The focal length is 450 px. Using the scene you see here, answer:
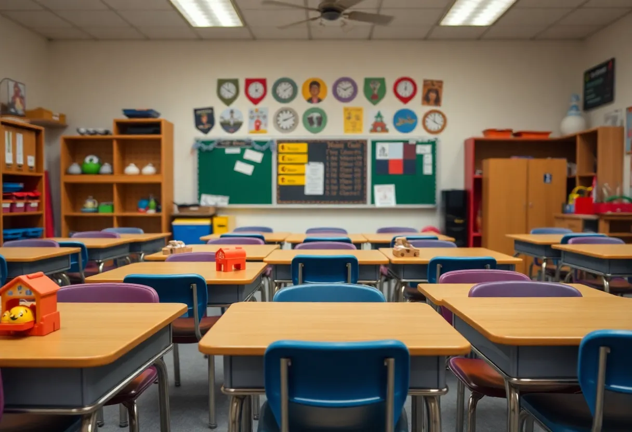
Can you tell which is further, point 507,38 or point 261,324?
point 507,38

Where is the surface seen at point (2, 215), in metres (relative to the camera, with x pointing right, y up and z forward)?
(-3.54, 0.01, 5.05)

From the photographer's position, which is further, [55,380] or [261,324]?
[261,324]

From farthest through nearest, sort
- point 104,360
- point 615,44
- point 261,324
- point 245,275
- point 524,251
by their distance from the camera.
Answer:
point 615,44 → point 524,251 → point 245,275 → point 261,324 → point 104,360

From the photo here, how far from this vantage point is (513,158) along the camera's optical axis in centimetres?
610

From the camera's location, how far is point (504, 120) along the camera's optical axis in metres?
6.69

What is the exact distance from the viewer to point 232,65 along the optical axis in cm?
671

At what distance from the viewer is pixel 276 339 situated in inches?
49.8

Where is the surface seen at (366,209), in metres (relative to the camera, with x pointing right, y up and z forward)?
(0.77, 0.10, 6.76)

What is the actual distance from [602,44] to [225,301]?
21.1 ft

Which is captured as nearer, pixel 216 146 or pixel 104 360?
pixel 104 360

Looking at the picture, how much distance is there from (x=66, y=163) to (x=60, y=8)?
206 cm

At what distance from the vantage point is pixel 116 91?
6.76 m

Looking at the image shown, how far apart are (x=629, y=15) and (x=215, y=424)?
6.60 m

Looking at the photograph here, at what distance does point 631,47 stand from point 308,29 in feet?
13.4

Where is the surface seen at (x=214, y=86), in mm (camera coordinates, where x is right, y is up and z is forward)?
(-1520, 1949, 6727)

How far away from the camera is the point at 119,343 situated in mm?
1211

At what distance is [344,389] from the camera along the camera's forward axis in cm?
116

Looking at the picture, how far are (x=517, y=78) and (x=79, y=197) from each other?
677 cm

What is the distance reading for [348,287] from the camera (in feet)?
6.20

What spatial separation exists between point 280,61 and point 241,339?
6.06m

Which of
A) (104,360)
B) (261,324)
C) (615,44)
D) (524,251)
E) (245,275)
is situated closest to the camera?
(104,360)

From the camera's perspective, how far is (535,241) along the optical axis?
4.03 m
